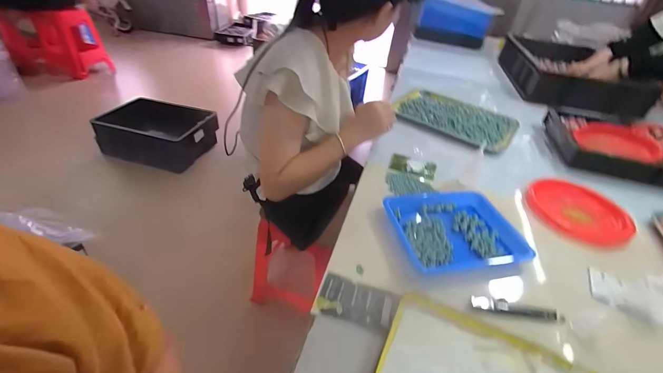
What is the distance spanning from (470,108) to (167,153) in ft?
6.170

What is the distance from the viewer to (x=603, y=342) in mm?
394

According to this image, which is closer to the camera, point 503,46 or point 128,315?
point 128,315

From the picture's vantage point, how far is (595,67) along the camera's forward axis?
124.6 cm

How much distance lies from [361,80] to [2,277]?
7.992 ft

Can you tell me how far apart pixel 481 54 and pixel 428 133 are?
102.6 cm

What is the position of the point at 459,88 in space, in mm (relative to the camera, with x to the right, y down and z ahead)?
(723, -553, 1682)

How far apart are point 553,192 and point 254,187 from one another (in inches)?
30.16

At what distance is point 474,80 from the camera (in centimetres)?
163.7

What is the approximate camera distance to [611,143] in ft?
2.622

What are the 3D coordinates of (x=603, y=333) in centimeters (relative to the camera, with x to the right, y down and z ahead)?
(36.9, 20.0, 40.3)

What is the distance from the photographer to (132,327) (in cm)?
25.3

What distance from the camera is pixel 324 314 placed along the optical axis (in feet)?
1.289

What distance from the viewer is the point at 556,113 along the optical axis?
0.900 m

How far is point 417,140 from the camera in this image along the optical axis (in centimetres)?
88.7

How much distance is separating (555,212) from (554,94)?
0.737m

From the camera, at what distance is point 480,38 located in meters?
1.784

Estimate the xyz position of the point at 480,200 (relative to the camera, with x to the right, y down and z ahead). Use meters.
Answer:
(0.287, 0.028, 0.574)

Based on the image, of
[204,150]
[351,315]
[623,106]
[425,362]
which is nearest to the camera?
[425,362]

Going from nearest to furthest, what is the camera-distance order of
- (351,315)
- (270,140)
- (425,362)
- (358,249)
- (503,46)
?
(425,362) → (351,315) → (358,249) → (270,140) → (503,46)

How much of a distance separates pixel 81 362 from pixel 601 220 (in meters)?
0.794

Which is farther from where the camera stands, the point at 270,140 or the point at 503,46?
the point at 503,46
